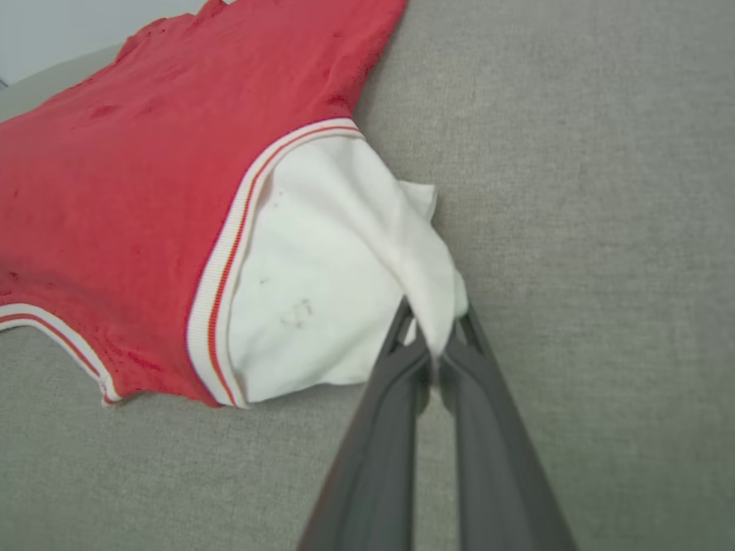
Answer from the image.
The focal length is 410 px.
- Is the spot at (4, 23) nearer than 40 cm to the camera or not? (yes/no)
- No
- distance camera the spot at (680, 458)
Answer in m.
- Its depth is about 0.116 m.
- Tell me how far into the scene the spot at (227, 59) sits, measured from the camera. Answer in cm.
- About 32.2 cm from the camera.
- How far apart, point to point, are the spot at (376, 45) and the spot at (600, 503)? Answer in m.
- Straight line: 0.276 m.
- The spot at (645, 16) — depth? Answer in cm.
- It's roughly 20.3 cm from the lens.
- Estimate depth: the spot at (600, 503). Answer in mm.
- About 121 mm from the camera.
